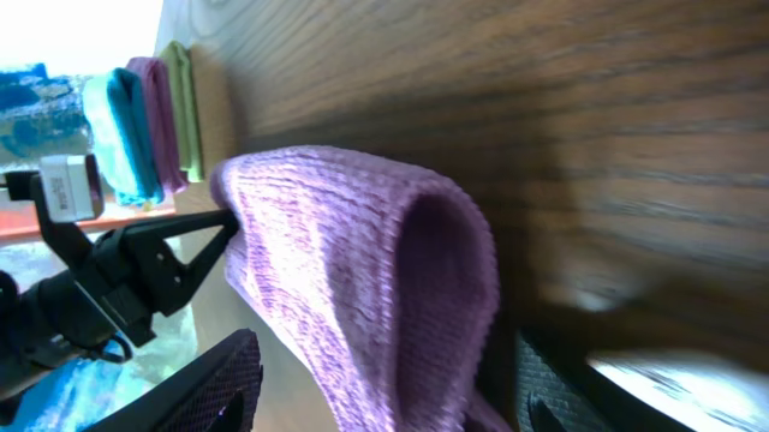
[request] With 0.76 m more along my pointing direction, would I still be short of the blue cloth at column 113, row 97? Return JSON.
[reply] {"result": false}
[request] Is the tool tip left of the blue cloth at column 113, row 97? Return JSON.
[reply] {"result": false}
